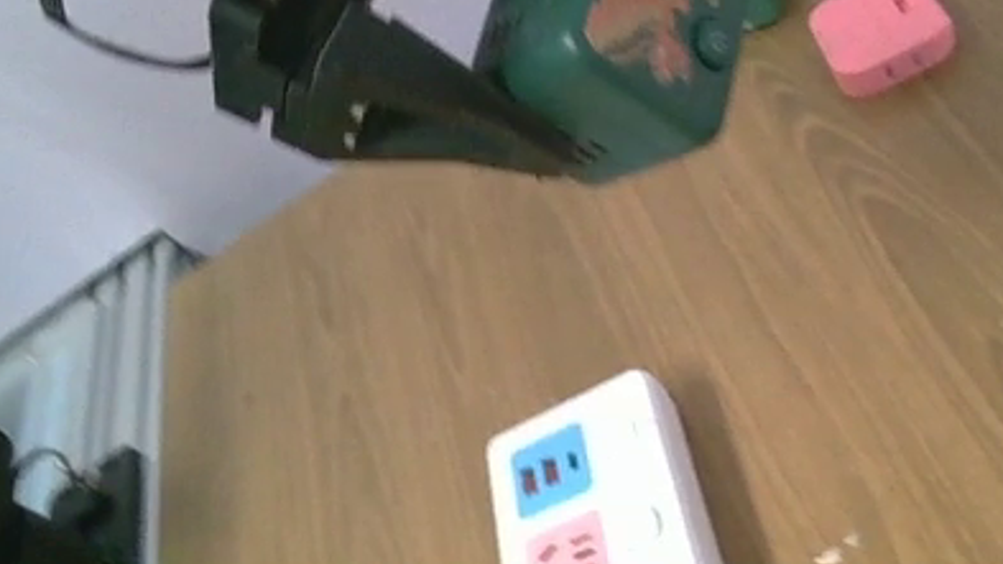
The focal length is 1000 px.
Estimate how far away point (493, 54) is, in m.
0.281
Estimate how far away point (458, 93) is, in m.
0.266
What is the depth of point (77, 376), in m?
0.706
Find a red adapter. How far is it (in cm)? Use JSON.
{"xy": [881, 31], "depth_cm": 46.7}
